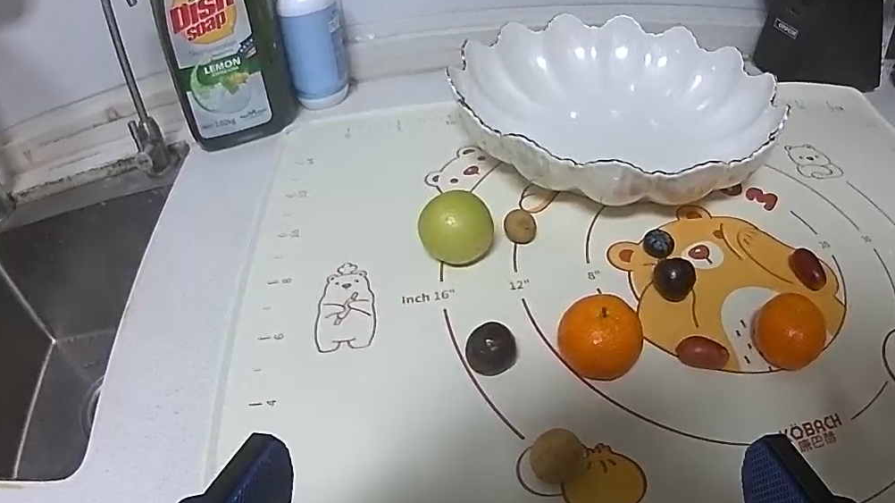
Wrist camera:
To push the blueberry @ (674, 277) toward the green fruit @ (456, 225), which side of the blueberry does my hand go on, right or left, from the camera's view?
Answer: right
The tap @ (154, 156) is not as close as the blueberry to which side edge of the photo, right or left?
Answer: right
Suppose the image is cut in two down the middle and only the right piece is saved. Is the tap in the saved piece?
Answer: no
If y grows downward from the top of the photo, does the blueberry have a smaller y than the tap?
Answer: no
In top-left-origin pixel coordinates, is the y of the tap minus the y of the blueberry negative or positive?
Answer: negative
